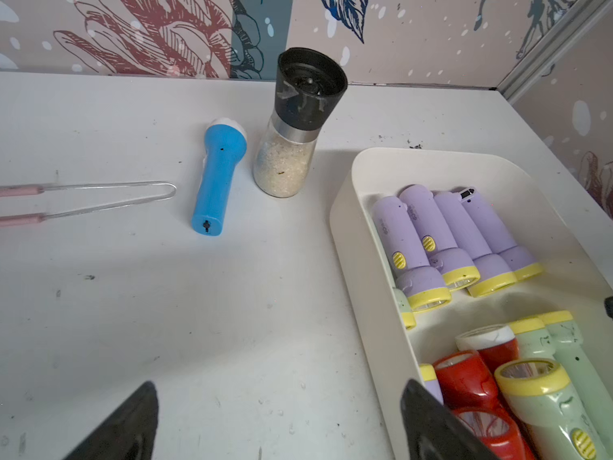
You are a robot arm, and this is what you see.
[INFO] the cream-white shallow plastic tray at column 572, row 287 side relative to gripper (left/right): right
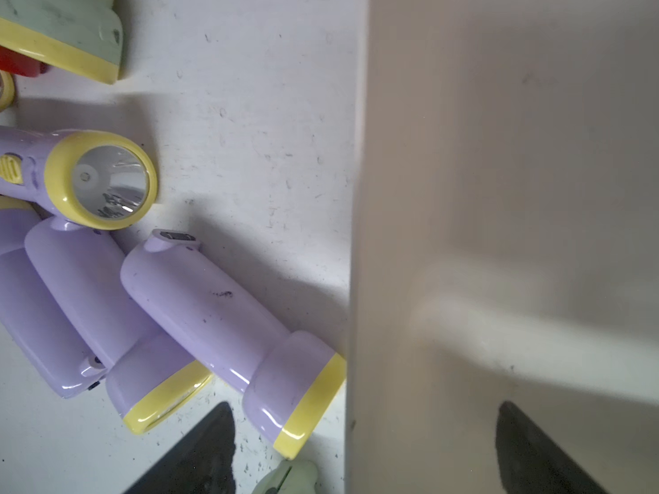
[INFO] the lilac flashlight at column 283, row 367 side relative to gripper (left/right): left
